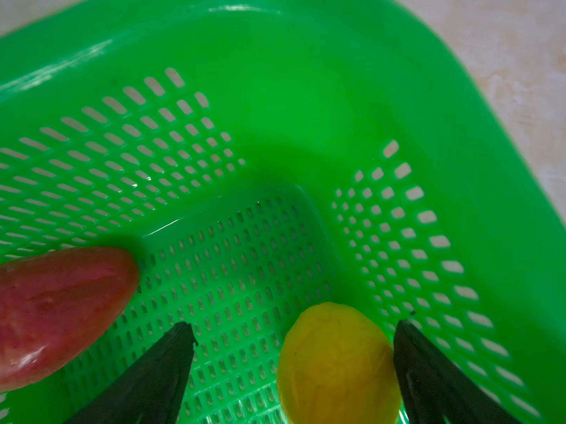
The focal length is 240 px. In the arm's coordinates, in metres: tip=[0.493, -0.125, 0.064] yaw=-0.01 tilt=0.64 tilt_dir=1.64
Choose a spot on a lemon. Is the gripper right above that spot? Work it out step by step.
Lemon: at (338, 363)
Where the gripper would land: (289, 328)
Error right in the picture ≈ 0.019 m
Error up in the picture ≈ -0.007 m
Picture right, in the arm's axes = (cos(yaw), sin(yaw)) = (cos(-0.01), sin(-0.01)) = (1.000, -0.010)
Picture up, in the arm's axes = (-sin(yaw), cos(yaw)) = (0.010, 1.000)
Move = error right · picture right + error up · picture up = 0.019 · (1.000, -0.010) + (-0.007) · (0.010, 1.000) = (0.019, -0.007) m
Target = tip + move = (0.493, -0.125) + (0.019, -0.007) = (0.512, -0.132) m
Length of the move = √(0.019² + (-0.007)²) = 0.02025 m
Lined up (within 0.02 m)? 0.02025 ≥ 0.02, so no
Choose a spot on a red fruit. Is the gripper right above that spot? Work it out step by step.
Red fruit: at (39, 319)
Where the gripper would land: (289, 328)
Error right in the picture ≈ -0.114 m
Error up in the picture ≈ 0.004 m
Picture right, in the arm's axes = (cos(yaw), sin(yaw)) = (cos(-0.01), sin(-0.01)) = (1.000, -0.010)
Picture up, in the arm's axes = (-sin(yaw), cos(yaw)) = (0.010, 1.000)
Move = error right · picture right + error up · picture up = -0.114 · (1.000, -0.010) + 0.004 · (0.010, 1.000) = (-0.114, 0.005) m
Target = tip + move = (0.493, -0.125) + (-0.114, 0.005) = (0.379, -0.120) m
Length of the move = √((-0.114)² + 0.005²) = 0.114 m
Lined up (within 0.02 m)? 0.114 ≥ 0.02, so no
